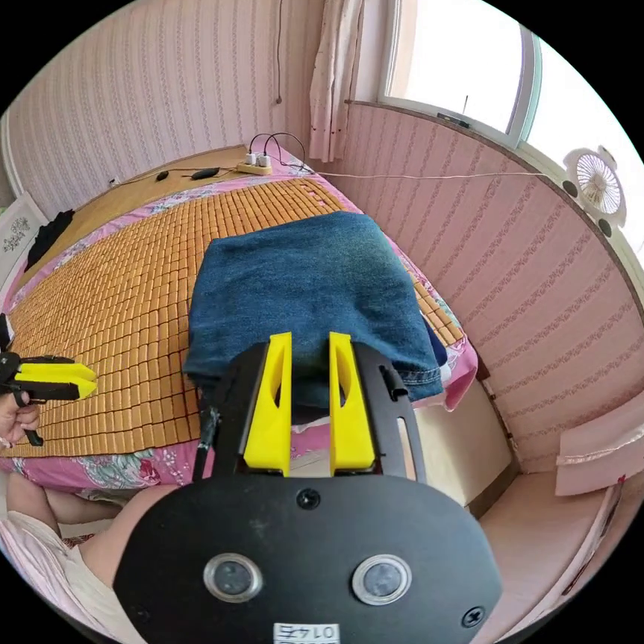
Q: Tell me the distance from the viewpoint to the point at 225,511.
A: About 0.035 meters
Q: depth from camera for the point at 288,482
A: About 0.045 meters
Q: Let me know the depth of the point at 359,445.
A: About 0.061 meters
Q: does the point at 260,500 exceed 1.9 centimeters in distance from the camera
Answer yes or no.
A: Yes
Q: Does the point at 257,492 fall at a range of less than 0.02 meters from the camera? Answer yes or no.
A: No
